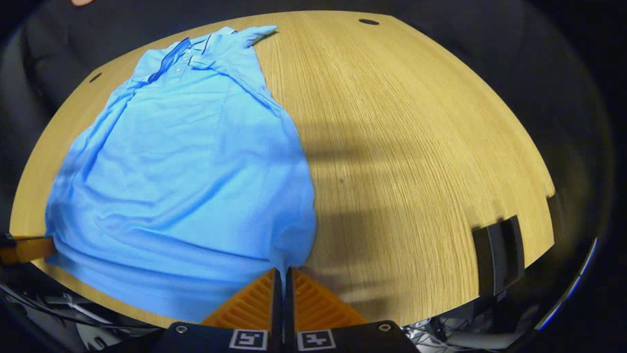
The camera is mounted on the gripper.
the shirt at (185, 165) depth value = 17.4 cm
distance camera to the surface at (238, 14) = 43.1 cm
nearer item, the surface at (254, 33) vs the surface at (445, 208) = the surface at (445, 208)
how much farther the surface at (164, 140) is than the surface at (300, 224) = 3.9 cm
